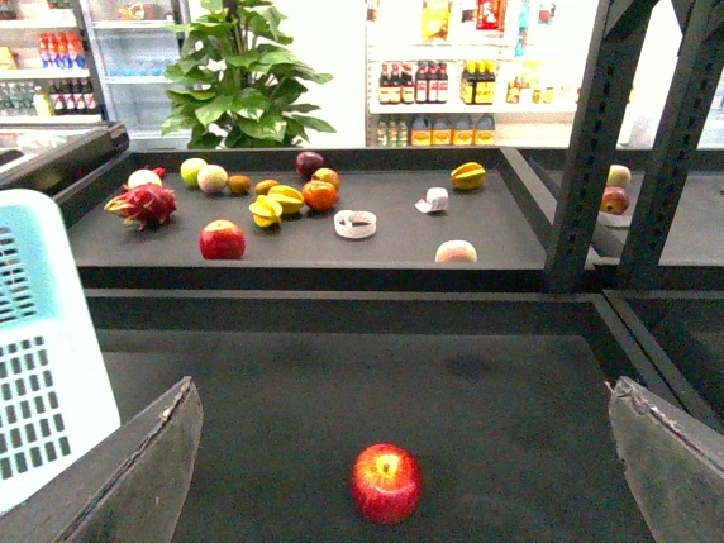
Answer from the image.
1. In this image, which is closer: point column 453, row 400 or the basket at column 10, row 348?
the basket at column 10, row 348
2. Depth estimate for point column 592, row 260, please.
90.3 centimeters
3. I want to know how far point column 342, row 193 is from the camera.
136.5 centimeters
